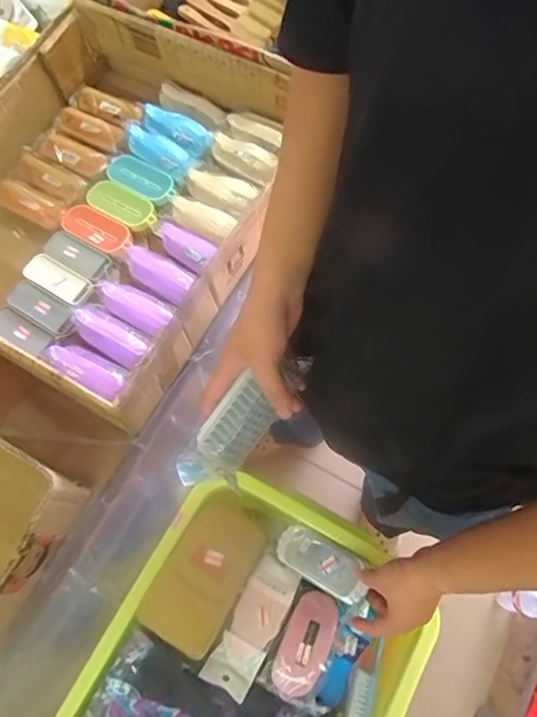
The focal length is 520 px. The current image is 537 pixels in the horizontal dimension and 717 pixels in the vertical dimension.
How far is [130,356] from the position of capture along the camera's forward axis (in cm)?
76.0

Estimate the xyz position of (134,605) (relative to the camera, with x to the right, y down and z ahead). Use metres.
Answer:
(-0.175, 0.323, 0.680)

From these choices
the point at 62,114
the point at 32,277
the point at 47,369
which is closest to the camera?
the point at 47,369

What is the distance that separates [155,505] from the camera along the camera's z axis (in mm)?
1029

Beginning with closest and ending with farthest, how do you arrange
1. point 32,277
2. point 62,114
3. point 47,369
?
point 47,369 → point 32,277 → point 62,114

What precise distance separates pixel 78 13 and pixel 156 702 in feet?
3.470

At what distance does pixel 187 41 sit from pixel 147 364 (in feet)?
1.768

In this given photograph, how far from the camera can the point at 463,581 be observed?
47.1cm

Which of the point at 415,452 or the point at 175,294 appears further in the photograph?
the point at 175,294

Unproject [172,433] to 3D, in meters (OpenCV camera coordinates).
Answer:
(-0.179, 0.141, 0.976)

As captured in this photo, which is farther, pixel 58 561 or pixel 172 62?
pixel 172 62

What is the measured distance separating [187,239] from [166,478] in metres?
0.468

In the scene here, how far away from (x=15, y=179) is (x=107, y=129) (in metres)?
0.177

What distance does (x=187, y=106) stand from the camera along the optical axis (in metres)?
0.895

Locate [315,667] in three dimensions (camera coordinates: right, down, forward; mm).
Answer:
(60, 394, 665)

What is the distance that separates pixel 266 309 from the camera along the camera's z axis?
476 millimetres

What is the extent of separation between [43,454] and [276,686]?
1.455 feet

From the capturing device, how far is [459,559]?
47.6cm

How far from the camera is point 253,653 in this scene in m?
0.672

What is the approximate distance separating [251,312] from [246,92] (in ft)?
1.798

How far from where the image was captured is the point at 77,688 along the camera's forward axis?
655mm

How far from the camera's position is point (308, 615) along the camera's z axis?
689 mm
